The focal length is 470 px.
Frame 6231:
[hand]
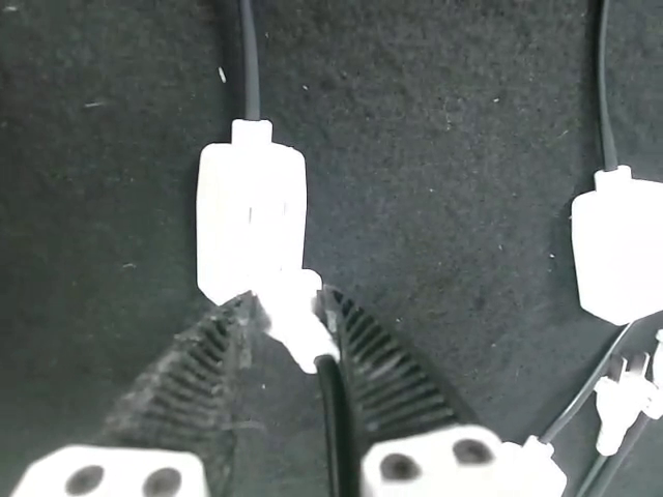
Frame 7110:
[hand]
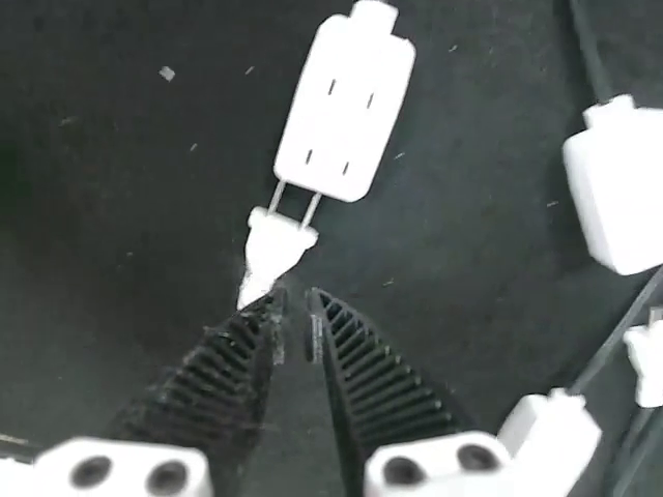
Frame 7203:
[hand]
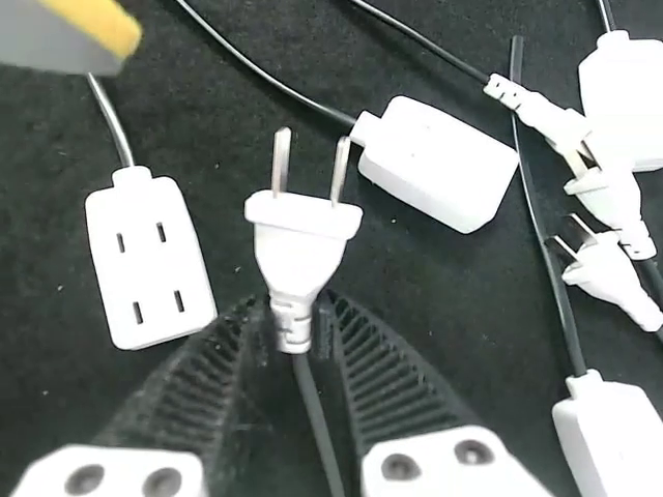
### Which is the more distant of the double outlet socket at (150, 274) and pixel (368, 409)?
The double outlet socket at (150, 274)

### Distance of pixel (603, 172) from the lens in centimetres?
Roughly 17.2 centimeters

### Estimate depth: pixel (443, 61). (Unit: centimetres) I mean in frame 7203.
Roughly 18.7 centimeters

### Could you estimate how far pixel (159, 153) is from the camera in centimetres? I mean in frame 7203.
Roughly 16.6 centimeters

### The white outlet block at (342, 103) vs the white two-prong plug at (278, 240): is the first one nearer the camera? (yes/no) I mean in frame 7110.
Yes

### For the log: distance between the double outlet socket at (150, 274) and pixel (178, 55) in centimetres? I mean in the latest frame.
Roughly 8.4 centimeters

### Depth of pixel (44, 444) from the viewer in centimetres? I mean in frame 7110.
Roughly 21.5 centimeters

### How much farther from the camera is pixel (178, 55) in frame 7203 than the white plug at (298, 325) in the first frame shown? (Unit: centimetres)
5.0 centimeters

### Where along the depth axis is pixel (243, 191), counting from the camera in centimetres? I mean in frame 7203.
Roughly 16.9 centimeters

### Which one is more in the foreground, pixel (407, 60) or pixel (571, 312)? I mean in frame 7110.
Pixel (407, 60)

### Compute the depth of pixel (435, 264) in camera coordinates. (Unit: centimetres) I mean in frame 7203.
Roughly 17.4 centimeters

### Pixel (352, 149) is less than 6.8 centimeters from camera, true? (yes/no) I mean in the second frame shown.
No

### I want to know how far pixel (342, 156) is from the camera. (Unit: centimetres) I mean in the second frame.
Roughly 14.3 centimeters

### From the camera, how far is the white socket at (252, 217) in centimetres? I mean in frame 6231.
Roughly 14.1 centimeters

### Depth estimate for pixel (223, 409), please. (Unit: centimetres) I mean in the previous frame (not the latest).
Roughly 8.8 centimeters

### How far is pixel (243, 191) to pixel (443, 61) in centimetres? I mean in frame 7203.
Roughly 9.5 centimeters

